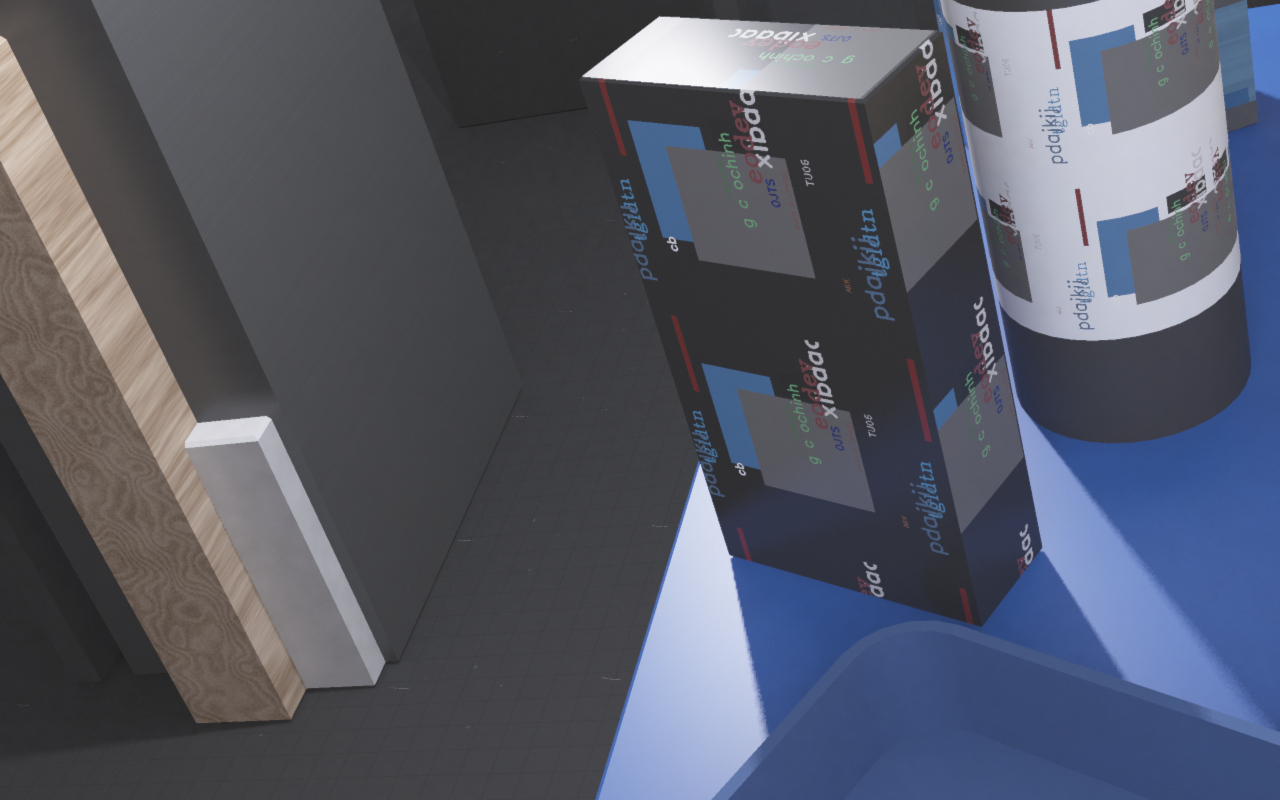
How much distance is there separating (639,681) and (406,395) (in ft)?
4.632

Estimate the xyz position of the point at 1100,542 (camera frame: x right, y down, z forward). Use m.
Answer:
(0.137, 0.042, 0.542)

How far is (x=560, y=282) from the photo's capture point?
7.979ft

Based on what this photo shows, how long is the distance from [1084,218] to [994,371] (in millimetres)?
62

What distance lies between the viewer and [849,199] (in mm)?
456

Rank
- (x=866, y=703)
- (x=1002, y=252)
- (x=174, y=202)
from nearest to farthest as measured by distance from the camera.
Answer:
(x=866, y=703) < (x=1002, y=252) < (x=174, y=202)

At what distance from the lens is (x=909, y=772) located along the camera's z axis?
0.484 metres

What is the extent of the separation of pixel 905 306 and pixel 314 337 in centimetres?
134.9

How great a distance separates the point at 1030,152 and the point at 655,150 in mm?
115

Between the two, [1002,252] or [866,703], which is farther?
[1002,252]

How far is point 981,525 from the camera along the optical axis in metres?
0.515

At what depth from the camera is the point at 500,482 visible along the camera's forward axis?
2.083m

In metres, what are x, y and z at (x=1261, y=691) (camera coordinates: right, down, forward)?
(0.163, 0.077, 0.478)

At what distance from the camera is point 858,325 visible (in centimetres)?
48.2

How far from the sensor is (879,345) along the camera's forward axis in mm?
481

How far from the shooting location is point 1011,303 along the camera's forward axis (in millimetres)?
574

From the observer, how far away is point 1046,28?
0.501m

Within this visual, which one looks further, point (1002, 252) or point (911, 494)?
point (1002, 252)

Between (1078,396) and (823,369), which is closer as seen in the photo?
(823,369)

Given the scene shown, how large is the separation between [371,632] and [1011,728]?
142.3 cm

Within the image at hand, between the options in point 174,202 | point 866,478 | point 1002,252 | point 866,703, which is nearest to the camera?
point 866,703

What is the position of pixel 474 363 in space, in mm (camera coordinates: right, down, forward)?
(-191, -42, 2107)

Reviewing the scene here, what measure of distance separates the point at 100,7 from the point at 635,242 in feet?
3.572
